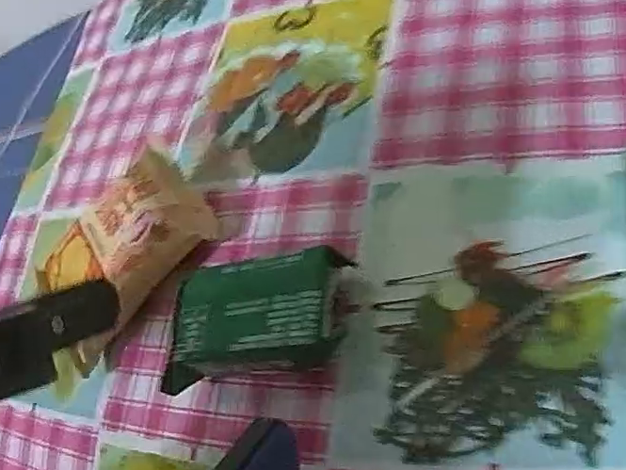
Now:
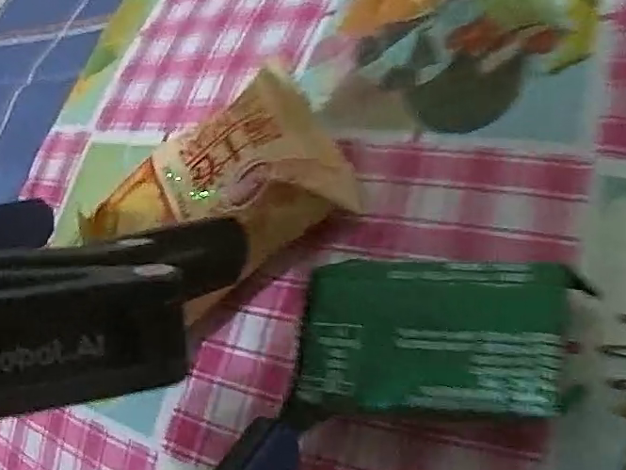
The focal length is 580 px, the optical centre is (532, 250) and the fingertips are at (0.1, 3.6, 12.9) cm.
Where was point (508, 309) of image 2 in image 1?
[288, 279]
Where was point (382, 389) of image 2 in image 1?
[216, 344]
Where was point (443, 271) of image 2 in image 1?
[254, 263]
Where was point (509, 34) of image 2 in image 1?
[317, 92]
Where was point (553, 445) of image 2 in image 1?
[342, 378]
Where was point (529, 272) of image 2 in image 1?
[303, 253]
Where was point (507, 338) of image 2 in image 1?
[287, 298]
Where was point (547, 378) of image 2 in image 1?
[310, 319]
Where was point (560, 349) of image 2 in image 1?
[320, 301]
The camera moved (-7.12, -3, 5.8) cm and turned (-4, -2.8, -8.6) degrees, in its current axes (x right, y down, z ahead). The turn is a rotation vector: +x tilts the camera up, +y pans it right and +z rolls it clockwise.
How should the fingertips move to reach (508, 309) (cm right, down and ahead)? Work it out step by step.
In image 1: (288, 279)
Lens distortion: too large to triangulate
Estimated depth ≈ 14.1 cm
Right of the camera = (x - centre x) * depth / focal length = (508 - 532) * 14.1 / 580 = -0.6 cm
Down from the camera = (y - centre y) * depth / focal length = (309 - 250) * 14.1 / 580 = 1.4 cm
Offset = (right, down, depth) - fingertips = (-0.6, 1.4, 14.1) - (0.1, 3.6, 12.9) = (-0.7, -2.2, 1.2) cm
If I closed now, would that point be between the fingertips? no
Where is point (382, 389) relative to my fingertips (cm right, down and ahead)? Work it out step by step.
In image 1: (216, 344)
Lens distortion: too large to triangulate
Estimated depth ≈ 13.5 cm
Right of the camera ≈ -3.6 cm
Down from the camera ≈ 3.4 cm
Offset = (right, down, depth) - fingertips = (-3.6, 3.4, 13.5) - (0.1, 3.6, 12.9) = (-3.7, -0.2, 0.6) cm
If I closed now, would that point be between the fingertips? maybe
